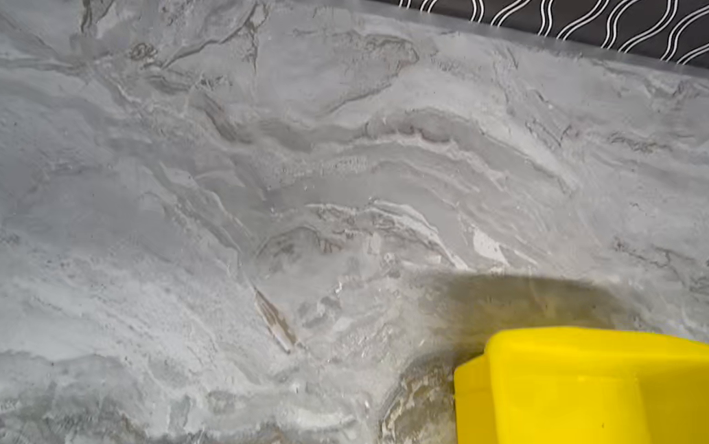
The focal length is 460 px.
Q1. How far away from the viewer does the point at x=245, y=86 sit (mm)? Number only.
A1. 400

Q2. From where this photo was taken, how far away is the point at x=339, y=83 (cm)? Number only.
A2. 42.4

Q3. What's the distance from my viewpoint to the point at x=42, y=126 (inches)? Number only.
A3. 13.6

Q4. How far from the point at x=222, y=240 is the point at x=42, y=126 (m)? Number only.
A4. 0.153

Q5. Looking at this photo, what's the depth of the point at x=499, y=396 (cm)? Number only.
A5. 26.1

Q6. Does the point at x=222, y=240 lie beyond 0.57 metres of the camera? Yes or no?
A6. No

